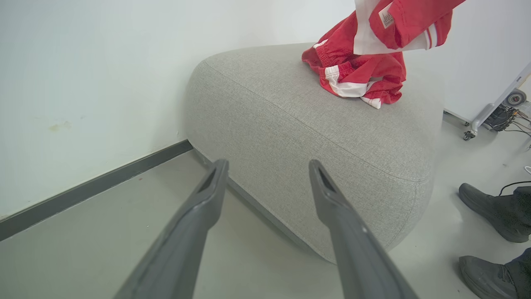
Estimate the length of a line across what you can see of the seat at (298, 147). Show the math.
True size ≈ 55.7 cm
Edges: (183, 123), (434, 177)
Size in the image = √((434 - 183)² + (177 - 123)²) = 257 px
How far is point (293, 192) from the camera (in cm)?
38.8
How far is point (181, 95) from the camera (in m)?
0.55
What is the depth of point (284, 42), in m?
0.76
